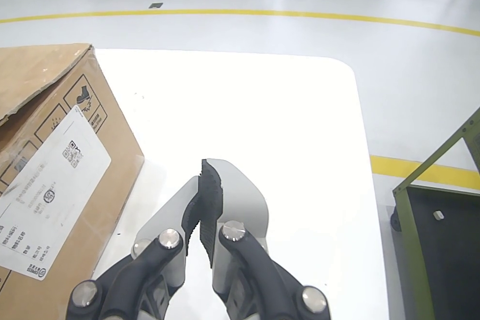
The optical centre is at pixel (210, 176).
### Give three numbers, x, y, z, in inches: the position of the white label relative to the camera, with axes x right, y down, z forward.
(-5.0, 0.8, 6.8)

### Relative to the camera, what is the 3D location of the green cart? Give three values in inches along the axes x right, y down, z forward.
(29.1, 11.0, 25.2)

